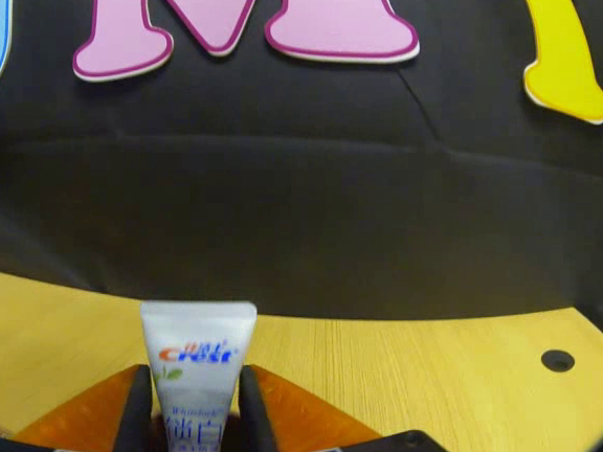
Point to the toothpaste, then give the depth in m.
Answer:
(197, 379), 0.122 m

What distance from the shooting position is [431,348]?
347 mm

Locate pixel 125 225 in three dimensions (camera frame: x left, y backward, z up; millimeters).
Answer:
(218, -380, 0)

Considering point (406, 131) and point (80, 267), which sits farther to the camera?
point (80, 267)

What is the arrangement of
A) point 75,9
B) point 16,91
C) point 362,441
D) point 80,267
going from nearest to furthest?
1. point 362,441
2. point 75,9
3. point 16,91
4. point 80,267

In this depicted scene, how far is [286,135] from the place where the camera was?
0.327 metres

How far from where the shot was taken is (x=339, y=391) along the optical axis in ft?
0.922

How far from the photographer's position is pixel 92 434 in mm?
69

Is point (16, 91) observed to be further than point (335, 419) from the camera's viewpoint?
Yes

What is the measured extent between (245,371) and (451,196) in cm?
30.9

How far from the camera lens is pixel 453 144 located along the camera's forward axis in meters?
0.329

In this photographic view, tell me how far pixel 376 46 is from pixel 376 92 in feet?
0.178

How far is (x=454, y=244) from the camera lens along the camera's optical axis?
1.231 feet

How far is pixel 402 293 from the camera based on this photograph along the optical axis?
41.0 centimetres

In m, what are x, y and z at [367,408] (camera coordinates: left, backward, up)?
(-0.072, -0.254, -0.176)

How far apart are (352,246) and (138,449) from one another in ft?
1.090

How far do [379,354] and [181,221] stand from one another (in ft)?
0.935

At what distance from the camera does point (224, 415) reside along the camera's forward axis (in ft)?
0.394
